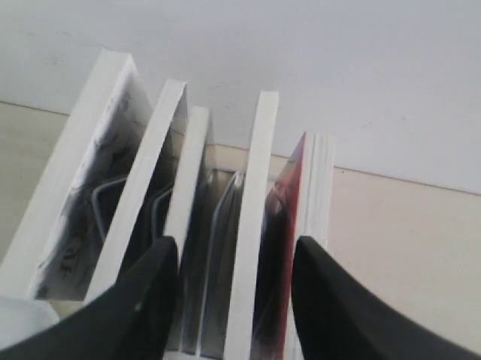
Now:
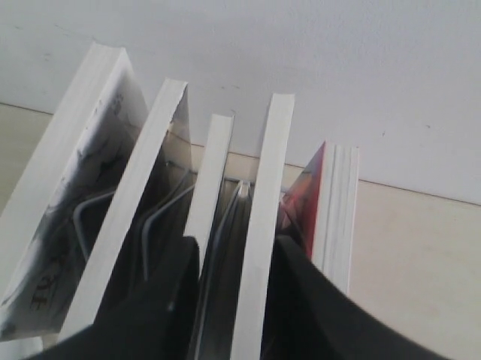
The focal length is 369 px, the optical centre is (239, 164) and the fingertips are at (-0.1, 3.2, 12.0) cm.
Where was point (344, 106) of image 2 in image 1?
[326, 100]
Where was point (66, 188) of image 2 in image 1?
[86, 173]
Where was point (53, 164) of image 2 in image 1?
[74, 153]
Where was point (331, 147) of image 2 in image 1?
[311, 137]
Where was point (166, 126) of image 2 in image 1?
[168, 123]
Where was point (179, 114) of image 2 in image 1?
[179, 112]
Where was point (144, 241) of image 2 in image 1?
[153, 216]
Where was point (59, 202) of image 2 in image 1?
[81, 184]
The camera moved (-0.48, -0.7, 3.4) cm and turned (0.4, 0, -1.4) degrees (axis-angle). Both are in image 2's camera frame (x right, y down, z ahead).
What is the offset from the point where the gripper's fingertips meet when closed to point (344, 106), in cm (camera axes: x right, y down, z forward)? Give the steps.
Match in image 1: (326, 100)
Lens distortion: small
Corrected for the turn = (326, 100) rotated by (-0.4, 0, 1.4) degrees = (327, 105)
Parallax in x = 327 − 344 = -17 px
Pixels from centre = 327 − 239 = 88 px
Depth = (focal length × move right − pixels from centre × move ahead) ÷ parallax = (369 × (-0.48) − 88 × 3.4) ÷ (-17) = (-177.12 − 299.2) ÷ (-17) = -476.32 ÷ (-17) = 28.0 cm
Right of the camera = (x − centre x) × depth ÷ focal length = (344 − 239) × 28.0 ÷ 369 = 8.0 cm
Down from the camera = (y − centre y) × depth ÷ focal length = (106 − 164) × 28.0 ÷ 369 = -4.4 cm
From the fingertips = (right, down, depth) − fingertips = (8.0, -4.4, 28.0) − (-0.1, 3.2, 12.0) = (8.1, -7.6, 16.0) cm
Between the fingers? no
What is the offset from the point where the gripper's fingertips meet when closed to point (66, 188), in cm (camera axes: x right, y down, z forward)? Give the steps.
Match in image 1: (86, 173)
Lens distortion: small
Corrected for the turn = (86, 173) rotated by (-0.4, 0, 1.4) degrees = (86, 172)
Parallax in x = 86 − 66 = 20 px
Pixels from centre = 86 − 239 = -153 px
Depth = (focal length × move right − pixels from centre × move ahead) ÷ parallax = (369 × (-0.48) − (-153) × 3.4) ÷ 20 = (-177.12 − (-520.2)) ÷ 20 = 343.08 ÷ 20 = 17.2 cm
Right of the camera = (x − centre x) × depth ÷ focal length = (66 − 239) × 17.2 ÷ 369 = -8.1 cm
Down from the camera = (y − centre y) × depth ÷ focal length = (188 − 164) × 17.2 ÷ 369 = 1.1 cm
From the fingertips = (right, down, depth) − fingertips = (-8.1, 1.1, 17.2) − (-0.1, 3.2, 12.0) = (-8.0, -2.1, 5.2) cm
Between the fingers? no
